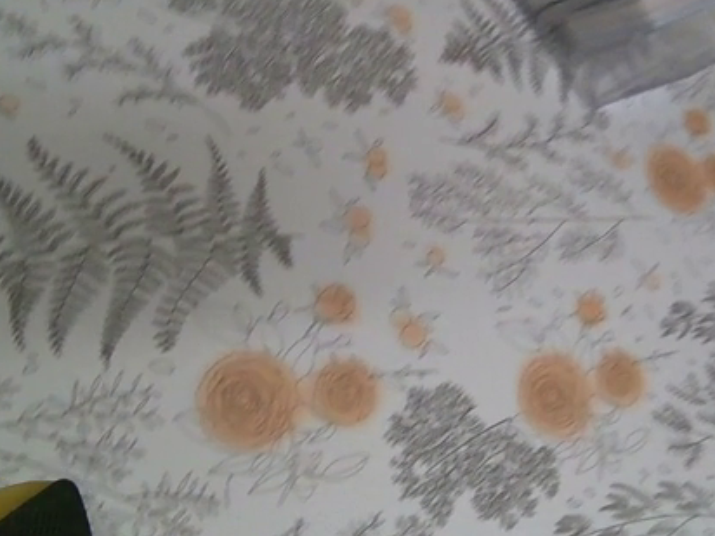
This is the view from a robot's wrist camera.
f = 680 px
**Is the credit cards @ column 629, row 7 less than 50 cm out from the lens? Return JSON.**
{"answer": true}

**How much distance separates the camera from pixel column 479, row 108, in centimeters? Return JSON.**
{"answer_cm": 37.3}

**the depth at pixel column 439, row 408, in centimeters? Return JSON.**
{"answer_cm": 30.3}

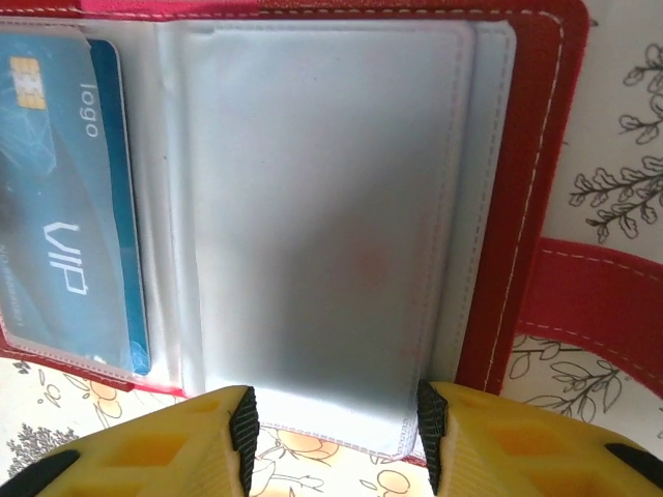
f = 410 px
**Is the empty pocket @ column 311, row 207 less than 13 cm out from the lens? Return JSON.**
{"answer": true}

**How much distance separates the camera from the red tab strap @ column 591, row 290, in centimeters? Return JSON.**
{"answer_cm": 8.1}

**the depth at pixel column 50, row 172, in centimeters? Return JSON.**
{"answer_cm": 9.9}

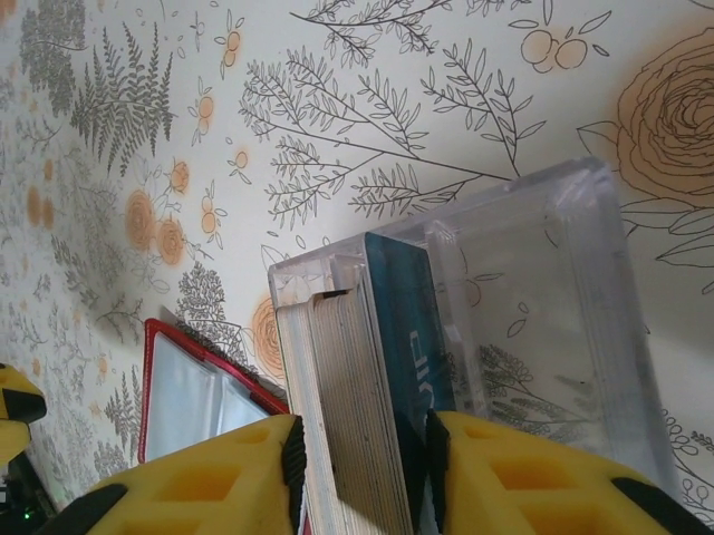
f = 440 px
**Is pixel column 441, row 184 less than 30 cm out from the lens? Return JSON.**
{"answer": true}

**How much distance separates the camera from pixel column 164, row 201, in centimeters? Return JSON.**
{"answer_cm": 26.3}

**the depth at pixel column 452, row 315, in centimeters? Return JSON.**
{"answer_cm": 14.9}

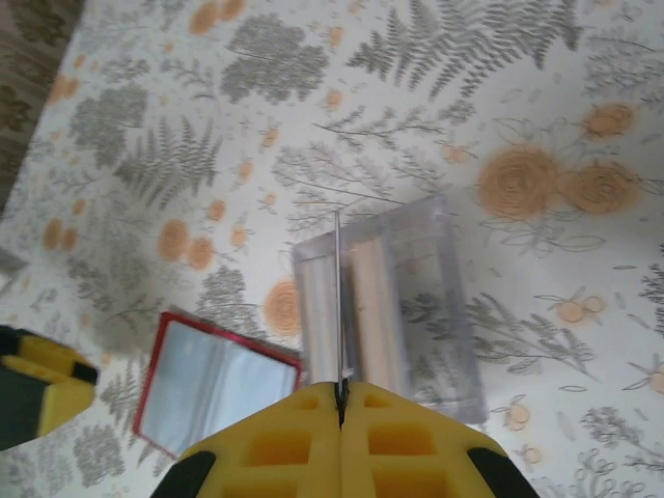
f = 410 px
**Is pixel column 519, row 103 less than 60 cm out from the lens? Return JSON.**
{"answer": true}

**How much distance separates the camera from pixel column 39, row 210, in centimeters? Return JSON.**
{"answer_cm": 50.6}

**the depth at pixel column 305, row 46, in centimeters? Return JSON.**
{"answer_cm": 34.1}

